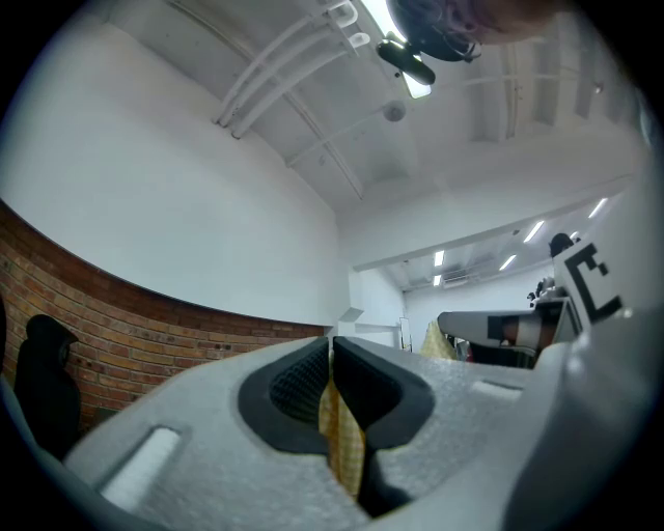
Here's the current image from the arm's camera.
Along the camera's viewing axis, point (280,215) is 1.38 meters out.
From the viewpoint of this photo, point (436,218) is 1.56 meters away.
The estimated depth of point (459,263) from the camera is 4.50 meters.
Taking depth into account, point (280,215) and point (436,218) are 1.68 meters apart.
From where the picture was taken, point (330,322) is about 1.67 meters away.
Of point (199,318) and point (297,335), nearest the camera position is point (199,318).
The distance from the camera to point (350,261) is 2.00 meters.
Taking depth into account, point (199,318) and point (297,335) are 0.87 meters apart.
